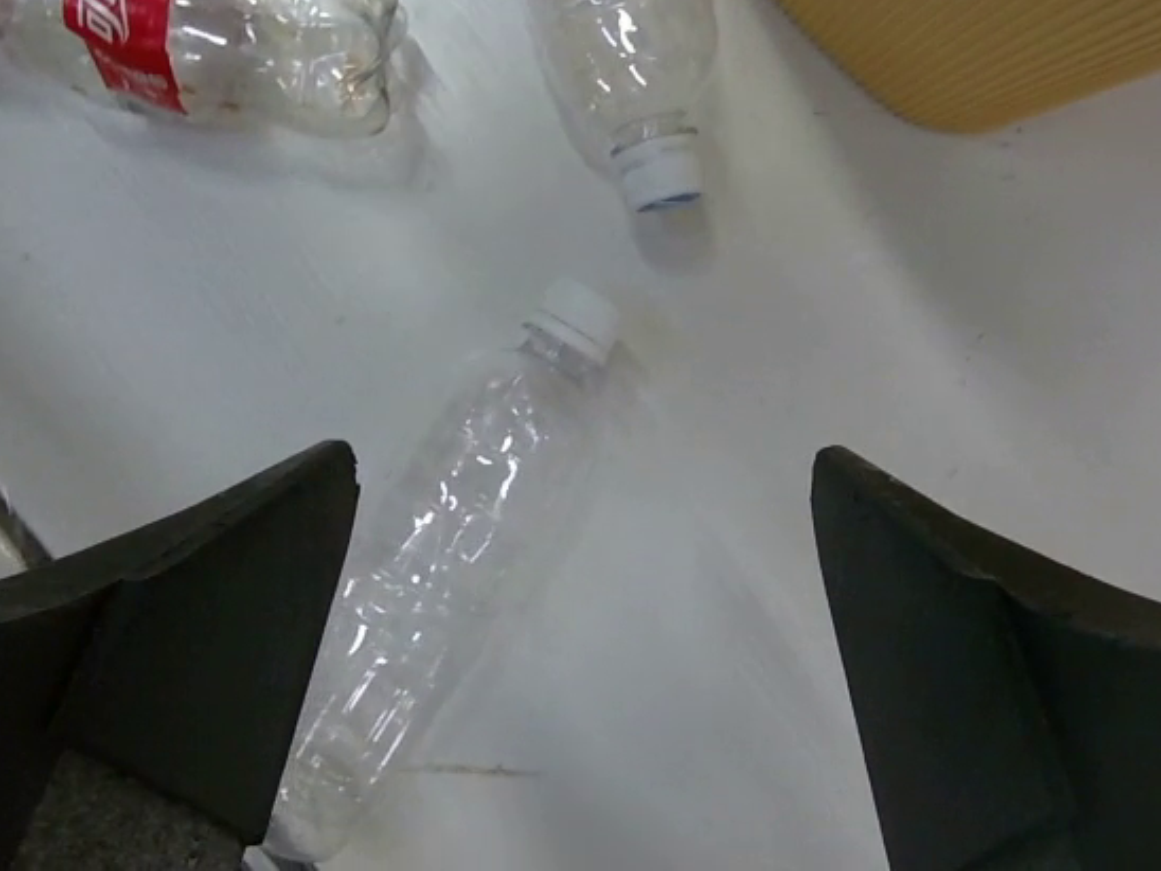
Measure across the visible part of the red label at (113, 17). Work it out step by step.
Physical size ≈ 3.2 cm
Edge pixels: (63, 15), (169, 21)
Size in pixels = √((169 - 63)² + (21 - 15)²) = 106 px
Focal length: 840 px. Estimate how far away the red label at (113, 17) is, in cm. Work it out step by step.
Depth = focal length × physical size / size in pixels = 840 × 3.2 / 106 = 25.4 cm
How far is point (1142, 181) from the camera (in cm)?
35.9
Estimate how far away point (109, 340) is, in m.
0.307
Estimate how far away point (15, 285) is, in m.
0.303
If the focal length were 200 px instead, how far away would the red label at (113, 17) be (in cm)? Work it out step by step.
Depth = focal length × physical size / size in pixels = 200 × 3.2 / 106 = 6.0 cm
